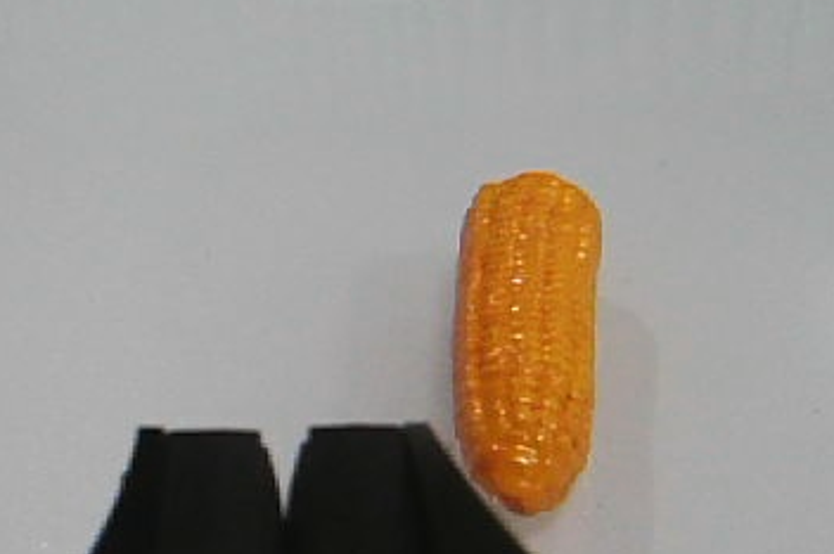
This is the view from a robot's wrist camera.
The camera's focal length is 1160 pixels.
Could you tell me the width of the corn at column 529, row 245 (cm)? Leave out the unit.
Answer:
3.9
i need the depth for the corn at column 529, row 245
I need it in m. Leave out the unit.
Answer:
0.367
